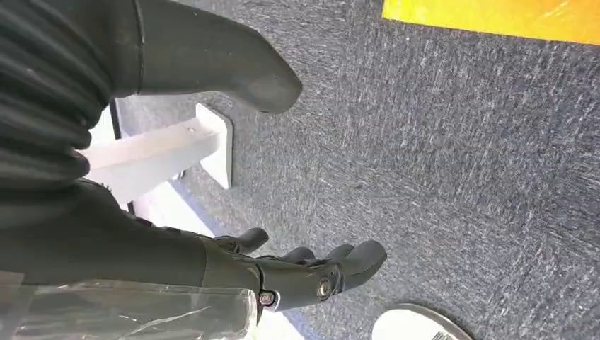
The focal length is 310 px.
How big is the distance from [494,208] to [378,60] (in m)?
0.364

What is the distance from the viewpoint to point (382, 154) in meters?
0.694

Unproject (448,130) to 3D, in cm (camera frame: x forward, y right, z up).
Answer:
(56.9, 27.6, 7.8)

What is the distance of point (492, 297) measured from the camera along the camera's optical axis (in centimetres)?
58.5

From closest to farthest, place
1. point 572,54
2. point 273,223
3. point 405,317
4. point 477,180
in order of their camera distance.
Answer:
point 572,54, point 477,180, point 405,317, point 273,223

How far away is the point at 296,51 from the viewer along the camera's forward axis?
0.812 metres

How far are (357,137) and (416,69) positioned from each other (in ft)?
0.673

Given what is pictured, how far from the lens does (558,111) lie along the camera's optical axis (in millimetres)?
442

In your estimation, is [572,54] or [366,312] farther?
[366,312]

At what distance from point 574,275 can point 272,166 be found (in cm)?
77.8

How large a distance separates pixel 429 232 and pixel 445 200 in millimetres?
86

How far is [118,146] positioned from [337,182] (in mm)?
758

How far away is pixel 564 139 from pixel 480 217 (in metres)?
0.187

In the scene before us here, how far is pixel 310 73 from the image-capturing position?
2.610ft

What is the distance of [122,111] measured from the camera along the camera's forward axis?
2226 millimetres

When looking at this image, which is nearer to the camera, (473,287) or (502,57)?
(502,57)

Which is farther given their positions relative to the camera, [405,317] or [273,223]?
[273,223]

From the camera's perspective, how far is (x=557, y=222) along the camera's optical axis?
477mm

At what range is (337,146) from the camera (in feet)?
2.587

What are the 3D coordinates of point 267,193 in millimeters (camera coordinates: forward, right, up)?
(1087, -118, -76)

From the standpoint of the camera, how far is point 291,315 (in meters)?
1.173

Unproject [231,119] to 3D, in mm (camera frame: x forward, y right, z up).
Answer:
(1138, -255, 197)

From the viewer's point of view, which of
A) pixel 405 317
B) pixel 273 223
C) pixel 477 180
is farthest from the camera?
pixel 273 223
